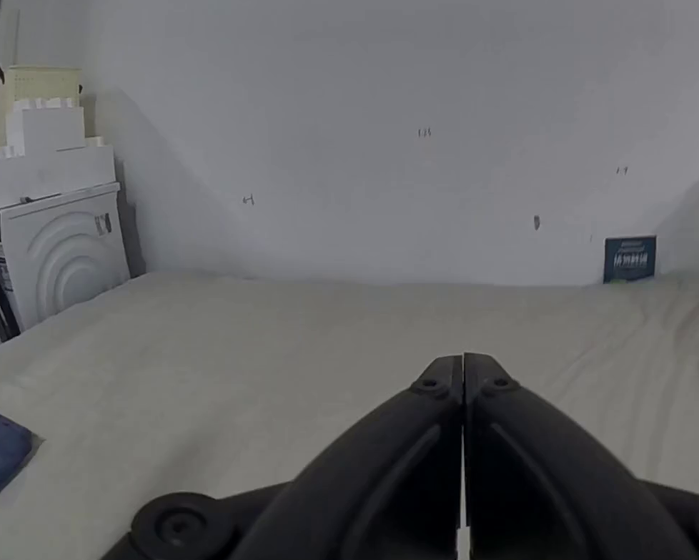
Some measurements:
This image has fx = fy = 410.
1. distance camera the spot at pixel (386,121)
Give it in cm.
Depth: 117.8 centimeters.
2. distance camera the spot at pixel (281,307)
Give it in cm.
Depth: 116.0 centimeters.
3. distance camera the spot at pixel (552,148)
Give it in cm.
Depth: 103.7 centimeters.
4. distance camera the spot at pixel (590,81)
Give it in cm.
Depth: 92.7 centimeters.
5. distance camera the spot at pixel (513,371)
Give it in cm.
Depth: 72.4 centimeters.
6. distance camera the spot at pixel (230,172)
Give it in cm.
Depth: 142.5 centimeters.
